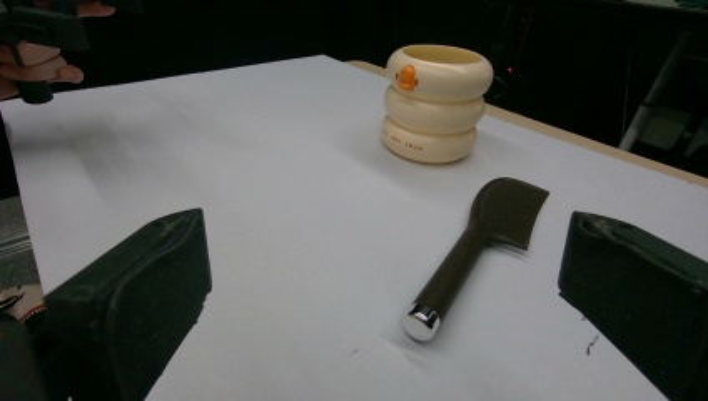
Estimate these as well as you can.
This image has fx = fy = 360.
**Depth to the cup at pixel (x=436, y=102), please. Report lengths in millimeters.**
333 mm

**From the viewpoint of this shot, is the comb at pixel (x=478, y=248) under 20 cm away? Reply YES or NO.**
NO

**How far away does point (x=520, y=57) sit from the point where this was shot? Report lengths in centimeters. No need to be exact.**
193 cm

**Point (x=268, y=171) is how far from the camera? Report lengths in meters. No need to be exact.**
0.35 m

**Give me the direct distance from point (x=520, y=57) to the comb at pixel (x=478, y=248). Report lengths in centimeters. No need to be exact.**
202 cm

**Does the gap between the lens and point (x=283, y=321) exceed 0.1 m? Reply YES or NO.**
YES

